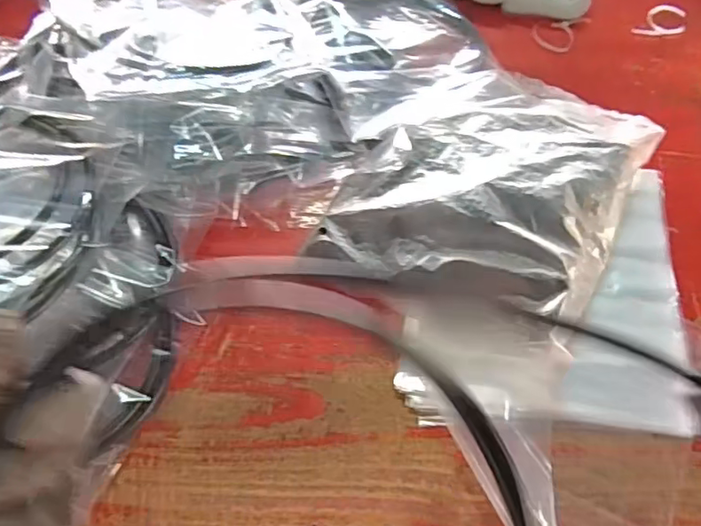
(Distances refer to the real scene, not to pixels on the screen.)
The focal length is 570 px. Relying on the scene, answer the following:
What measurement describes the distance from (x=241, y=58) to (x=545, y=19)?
1.441 ft

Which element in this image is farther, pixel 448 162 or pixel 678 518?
pixel 448 162

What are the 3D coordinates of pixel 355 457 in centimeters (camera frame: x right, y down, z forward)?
(0.6, 16.4, 49.1)

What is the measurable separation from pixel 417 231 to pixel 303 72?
0.230m

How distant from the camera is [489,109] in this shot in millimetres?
632

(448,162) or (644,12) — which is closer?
(448,162)

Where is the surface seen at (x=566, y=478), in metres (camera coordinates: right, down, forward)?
(0.185, 0.183, 0.470)

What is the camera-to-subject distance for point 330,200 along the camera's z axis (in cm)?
59.8

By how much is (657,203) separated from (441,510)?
39.8cm

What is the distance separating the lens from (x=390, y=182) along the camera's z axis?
58.2 cm

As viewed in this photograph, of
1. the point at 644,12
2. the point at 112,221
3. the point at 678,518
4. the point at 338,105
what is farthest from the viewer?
the point at 644,12

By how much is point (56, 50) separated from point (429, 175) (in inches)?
15.60

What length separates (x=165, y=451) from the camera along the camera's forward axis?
0.492 metres

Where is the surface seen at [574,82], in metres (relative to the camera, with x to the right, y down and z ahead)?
(0.301, -0.243, 0.724)

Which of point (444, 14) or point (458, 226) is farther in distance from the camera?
point (444, 14)

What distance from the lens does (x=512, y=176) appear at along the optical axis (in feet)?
1.802

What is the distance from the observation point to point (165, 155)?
58.8 cm

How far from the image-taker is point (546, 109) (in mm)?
630

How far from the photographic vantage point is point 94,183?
21.44 inches

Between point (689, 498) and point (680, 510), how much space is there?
0.014 meters

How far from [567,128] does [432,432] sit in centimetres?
35.7

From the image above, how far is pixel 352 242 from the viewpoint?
1.806 feet

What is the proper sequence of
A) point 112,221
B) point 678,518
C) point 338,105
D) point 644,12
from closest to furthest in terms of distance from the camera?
point 678,518 → point 112,221 → point 338,105 → point 644,12
